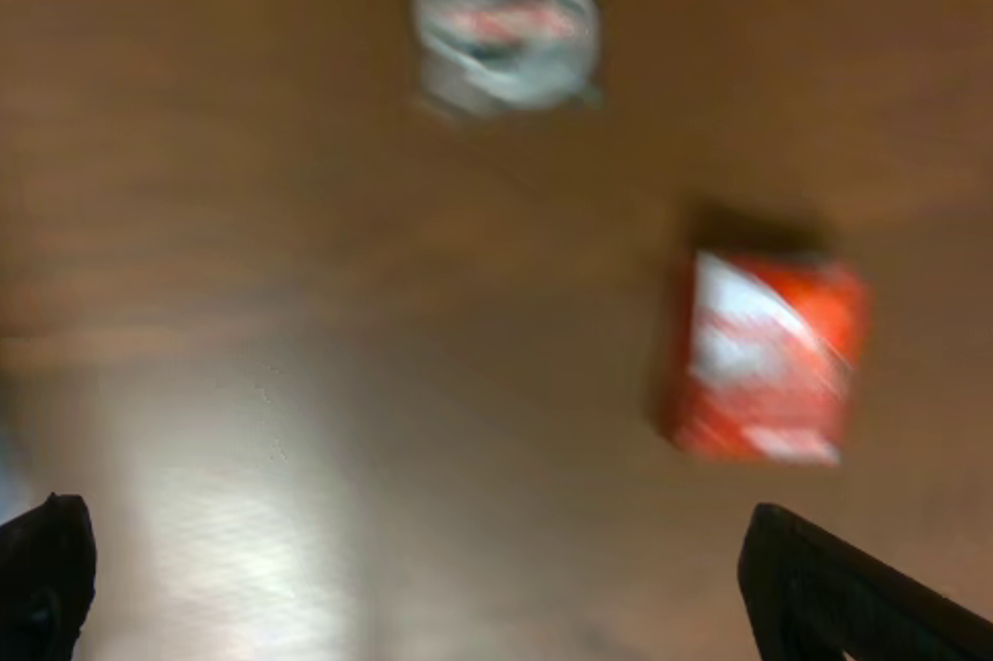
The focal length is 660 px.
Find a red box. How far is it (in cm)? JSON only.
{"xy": [776, 312], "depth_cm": 27.6}
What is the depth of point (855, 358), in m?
0.323
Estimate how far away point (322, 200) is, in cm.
28.3
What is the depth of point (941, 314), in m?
0.323
